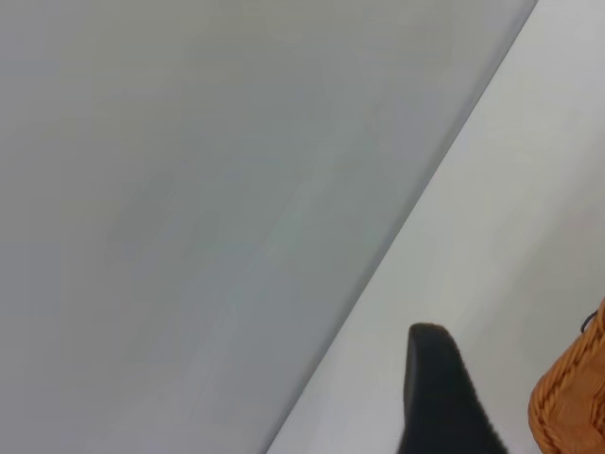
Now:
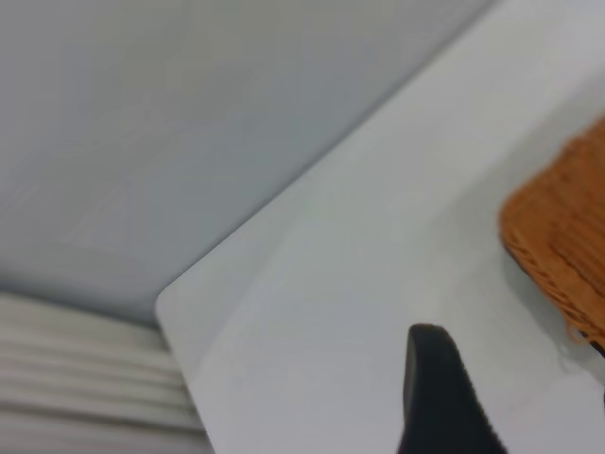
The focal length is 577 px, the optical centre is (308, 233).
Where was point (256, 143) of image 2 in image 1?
[244, 387]
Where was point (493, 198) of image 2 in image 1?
[533, 380]
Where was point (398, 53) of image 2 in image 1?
[364, 240]
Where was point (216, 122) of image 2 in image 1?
[192, 388]
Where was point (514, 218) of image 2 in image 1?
[578, 432]
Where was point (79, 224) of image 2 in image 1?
out of view
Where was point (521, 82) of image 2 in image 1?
[507, 237]
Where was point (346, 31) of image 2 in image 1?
[303, 243]
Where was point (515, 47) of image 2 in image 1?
[485, 201]
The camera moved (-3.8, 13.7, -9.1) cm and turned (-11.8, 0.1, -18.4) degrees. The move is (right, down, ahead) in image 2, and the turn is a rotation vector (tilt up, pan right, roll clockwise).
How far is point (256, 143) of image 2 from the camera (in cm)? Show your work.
Same point in image 1: (244, 387)
Lens distortion: small
Without the rotation = (244, 387) rotated by (11.8, -0.1, 18.4) degrees = (219, 240)
Shift in y = 240 - 143 = 97 px
Pixels from centre = 240 - 233 = 7 px
Depth = (focal length * move down - pixels from centre * move ahead) / shift = (577 * 13.7 - 7 * (-9.1)) / 97 = (7904.9 - (-63.7)) / 97 = 7968.6 / 97 = 82.2 cm
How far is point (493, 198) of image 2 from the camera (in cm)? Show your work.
Same point in image 1: (533, 380)
Lens distortion: small
Without the rotation = (533, 380) rotated by (11.8, -0.1, 18.4) degrees = (486, 320)
Shift in y = 320 - 198 = 122 px
Pixels from centre = 320 - 233 = 87 px
Depth = (focal length * move down - pixels from centre * move ahead) / shift = (577 * 13.7 - 87 * (-9.1)) / 122 = (7904.9 - (-791.7)) / 122 = 8696.6 / 122 = 71.3 cm
